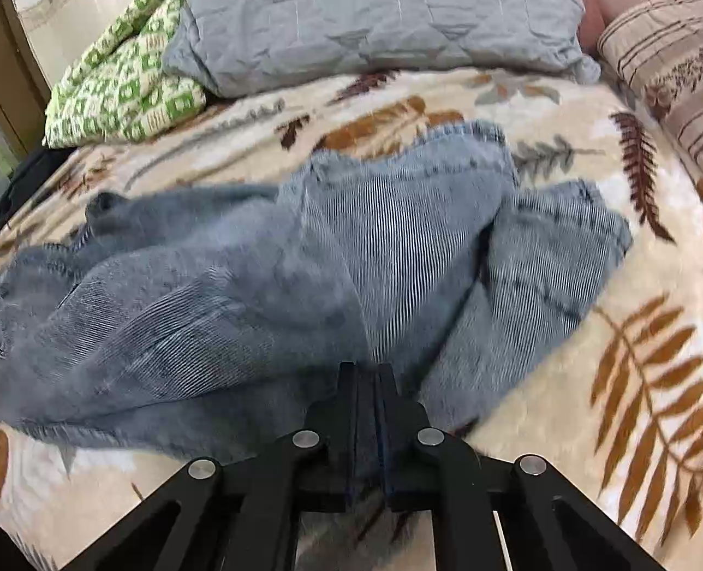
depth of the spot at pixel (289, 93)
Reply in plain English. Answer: The camera depth at the spot at pixel (289, 93) is 361 millimetres.
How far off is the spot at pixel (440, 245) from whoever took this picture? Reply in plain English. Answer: The spot at pixel (440, 245) lies at roughly 128 millimetres from the camera.
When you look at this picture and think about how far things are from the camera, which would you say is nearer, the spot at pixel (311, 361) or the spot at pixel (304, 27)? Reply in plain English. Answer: Of the spot at pixel (311, 361) and the spot at pixel (304, 27), the camera is closer to the spot at pixel (311, 361).
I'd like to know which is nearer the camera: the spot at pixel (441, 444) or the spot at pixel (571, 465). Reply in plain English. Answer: Comparing how far the spot at pixel (441, 444) and the spot at pixel (571, 465) are from the camera, the nearer is the spot at pixel (441, 444).
